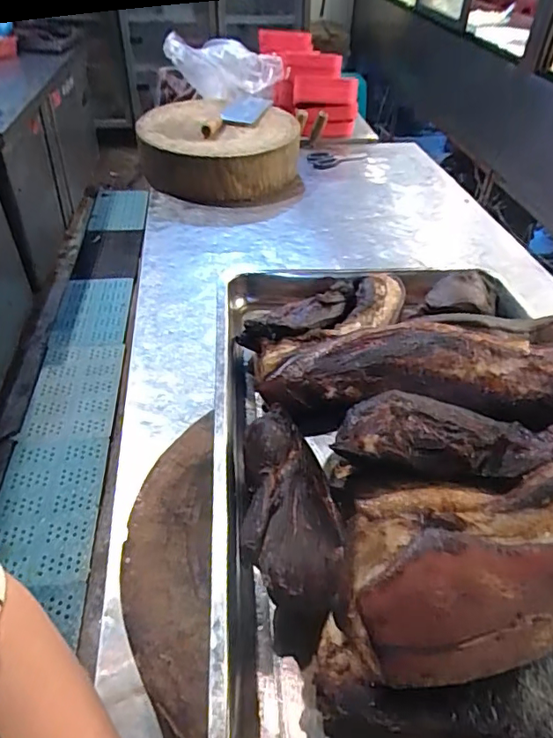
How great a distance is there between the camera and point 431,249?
1110mm

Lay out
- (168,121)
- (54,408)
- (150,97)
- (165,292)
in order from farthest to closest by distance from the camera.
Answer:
(150,97) > (54,408) > (168,121) > (165,292)

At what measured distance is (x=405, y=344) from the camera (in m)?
0.469

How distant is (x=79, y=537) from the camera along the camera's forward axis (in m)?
1.416

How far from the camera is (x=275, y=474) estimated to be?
39.7 cm

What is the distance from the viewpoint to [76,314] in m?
2.180

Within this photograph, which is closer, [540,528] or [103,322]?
[540,528]

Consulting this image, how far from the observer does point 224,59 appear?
1.297 metres

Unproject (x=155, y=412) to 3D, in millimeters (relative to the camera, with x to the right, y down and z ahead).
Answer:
(-166, 60, 700)

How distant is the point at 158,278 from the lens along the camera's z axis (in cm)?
94.3

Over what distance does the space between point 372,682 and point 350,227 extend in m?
0.955

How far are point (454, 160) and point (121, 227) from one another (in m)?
1.674

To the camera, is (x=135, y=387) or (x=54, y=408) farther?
(x=54, y=408)

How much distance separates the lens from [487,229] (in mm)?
1136

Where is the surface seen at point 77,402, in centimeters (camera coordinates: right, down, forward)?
(-68.6, 11.3, 175.6)

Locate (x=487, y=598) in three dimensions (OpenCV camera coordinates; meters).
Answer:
(0.118, 0.129, 0.286)

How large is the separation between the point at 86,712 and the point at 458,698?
217 mm

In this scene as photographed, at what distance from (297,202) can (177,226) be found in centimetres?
28.1

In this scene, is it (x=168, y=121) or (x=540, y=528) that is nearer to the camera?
(x=540, y=528)

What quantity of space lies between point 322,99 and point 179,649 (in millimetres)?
1408

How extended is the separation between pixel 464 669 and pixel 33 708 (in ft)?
0.787

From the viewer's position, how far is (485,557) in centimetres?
29.4

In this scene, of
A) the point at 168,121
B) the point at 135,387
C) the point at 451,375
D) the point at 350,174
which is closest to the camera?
the point at 451,375
